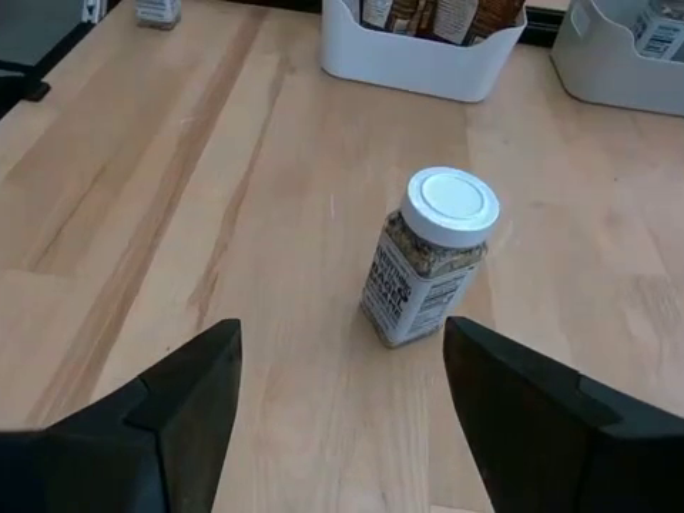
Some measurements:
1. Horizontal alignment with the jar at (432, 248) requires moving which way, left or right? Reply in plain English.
From the hand's current position, the jar at (432, 248) is to the right.
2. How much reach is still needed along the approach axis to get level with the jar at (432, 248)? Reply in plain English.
Looking down the gripper's axis, the fingertips are behind the jar at (432, 248) by 116 mm.
